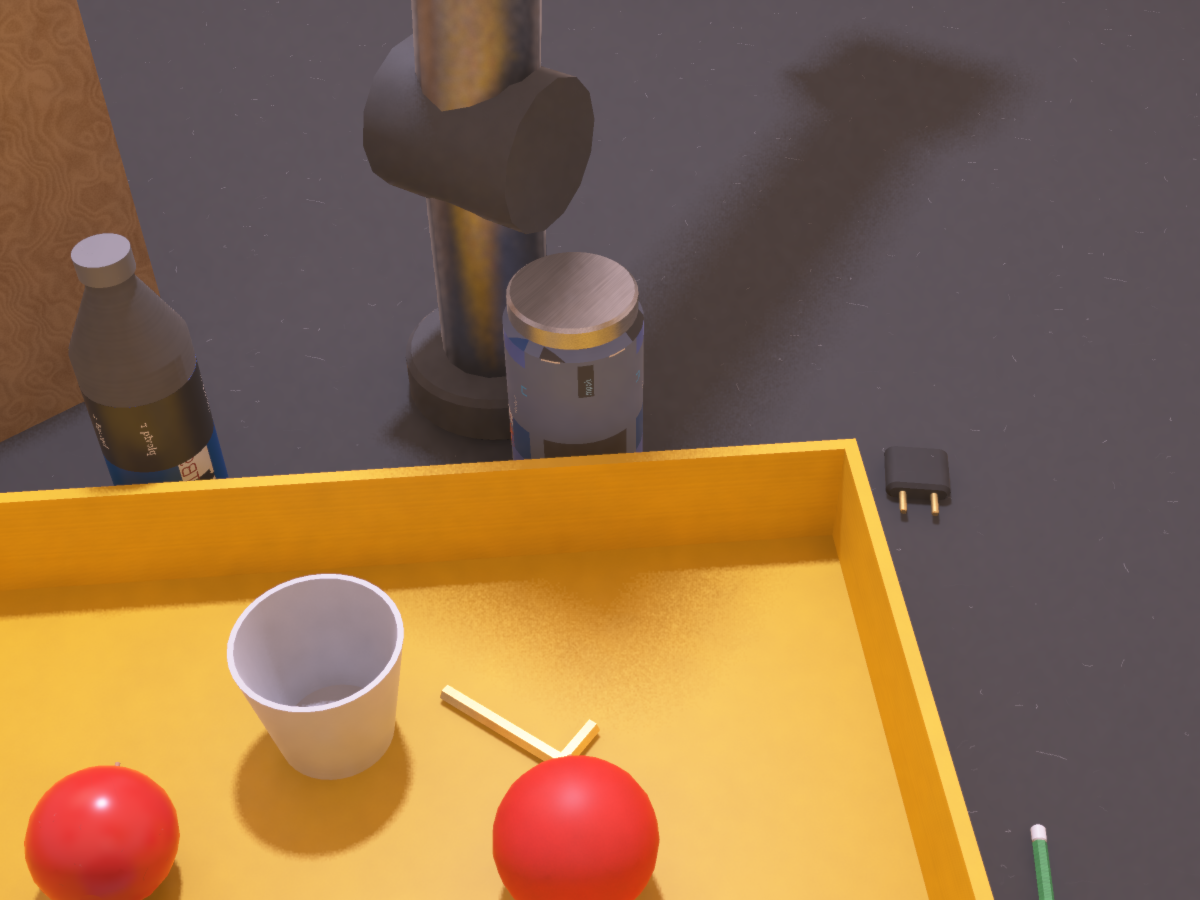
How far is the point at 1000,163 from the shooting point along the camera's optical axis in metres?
1.160

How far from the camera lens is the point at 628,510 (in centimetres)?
83.8

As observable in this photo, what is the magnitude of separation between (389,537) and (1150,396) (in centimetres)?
50.9

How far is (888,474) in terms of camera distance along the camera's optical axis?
89.1 cm

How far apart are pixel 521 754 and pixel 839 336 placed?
1.322 feet

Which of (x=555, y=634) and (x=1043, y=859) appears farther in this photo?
(x=555, y=634)

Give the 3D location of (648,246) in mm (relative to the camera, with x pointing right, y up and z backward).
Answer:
(36, 153, -1085)

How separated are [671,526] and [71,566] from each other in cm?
34.9

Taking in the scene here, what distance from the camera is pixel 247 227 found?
3.642 feet

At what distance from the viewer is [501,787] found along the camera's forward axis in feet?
2.436

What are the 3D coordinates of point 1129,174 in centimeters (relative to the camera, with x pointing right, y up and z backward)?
(42.1, 21.9, -114.6)

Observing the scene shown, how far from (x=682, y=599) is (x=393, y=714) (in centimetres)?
18.4

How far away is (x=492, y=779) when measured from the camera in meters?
0.746

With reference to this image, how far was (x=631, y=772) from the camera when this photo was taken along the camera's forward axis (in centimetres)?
74.8

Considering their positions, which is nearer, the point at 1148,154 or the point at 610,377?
the point at 610,377

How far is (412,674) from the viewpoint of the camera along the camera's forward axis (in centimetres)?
79.6
